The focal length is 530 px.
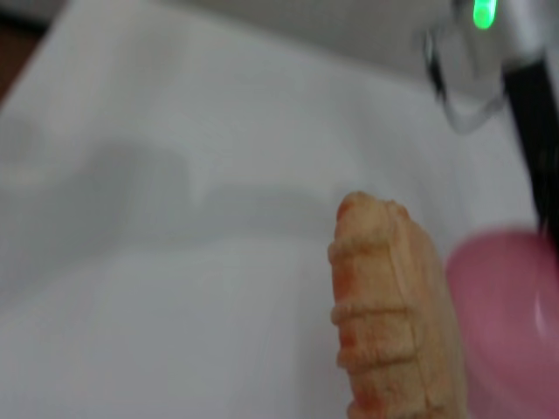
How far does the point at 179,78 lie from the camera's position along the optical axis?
0.553 metres

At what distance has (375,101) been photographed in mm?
655

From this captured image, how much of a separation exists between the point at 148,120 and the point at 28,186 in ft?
0.436

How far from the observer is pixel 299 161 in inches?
20.62

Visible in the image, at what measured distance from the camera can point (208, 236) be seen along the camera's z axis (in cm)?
42.2

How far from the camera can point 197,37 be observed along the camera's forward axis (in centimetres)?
61.7

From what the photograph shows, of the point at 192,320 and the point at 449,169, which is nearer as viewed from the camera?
the point at 192,320

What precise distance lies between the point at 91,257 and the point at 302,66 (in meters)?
0.384

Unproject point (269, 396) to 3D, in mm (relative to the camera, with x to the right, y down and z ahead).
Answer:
(-11, 122, 349)

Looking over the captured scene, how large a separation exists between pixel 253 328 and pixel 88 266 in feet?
0.403

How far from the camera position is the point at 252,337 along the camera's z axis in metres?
0.374

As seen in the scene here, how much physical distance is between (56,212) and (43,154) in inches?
2.38

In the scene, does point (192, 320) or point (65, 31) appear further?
point (65, 31)

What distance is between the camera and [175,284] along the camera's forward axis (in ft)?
1.254

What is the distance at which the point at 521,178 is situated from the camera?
644 mm

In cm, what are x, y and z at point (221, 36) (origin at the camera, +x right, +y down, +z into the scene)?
(-7.7, -20.9, 63.7)

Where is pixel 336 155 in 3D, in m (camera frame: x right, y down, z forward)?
(0.054, -0.057, 0.552)

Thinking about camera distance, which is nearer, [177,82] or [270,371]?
[270,371]

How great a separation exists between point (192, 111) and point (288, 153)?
0.338ft

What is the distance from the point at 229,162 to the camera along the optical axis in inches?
19.23

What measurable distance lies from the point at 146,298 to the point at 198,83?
27.3 cm
